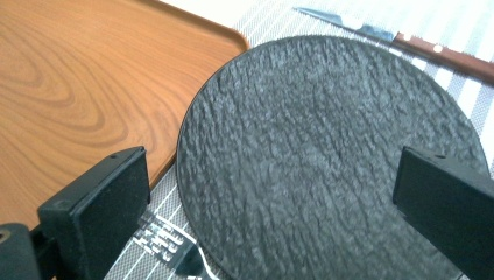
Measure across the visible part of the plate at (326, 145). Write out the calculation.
True size ≈ 20.8 cm
Edge pixels: (177, 157), (485, 157)
Apparent size = 485 − 177 = 308 px
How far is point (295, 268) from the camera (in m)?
0.151
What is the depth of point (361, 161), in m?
0.183
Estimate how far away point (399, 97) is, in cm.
19.7
